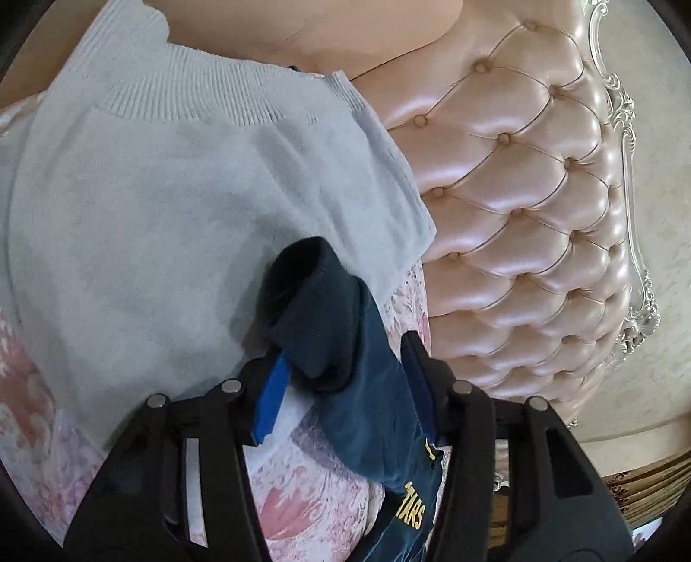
Prompt: is the tufted pink headboard @ (518, 194) nearer to camera compared to the light grey knit sweater @ (172, 215)
[a] No
[b] Yes
Response: a

Prompt: How much more depth does the spot at pixel (394, 199) have than the spot at pixel (245, 387)?
[a] 34.1cm
[b] 17.3cm
Response: b

Prompt: What's the depth to the spot at pixel (233, 193)?
[a] 11.1cm
[b] 23.3cm
[c] 103.8cm
[d] 49.2cm
Response: a

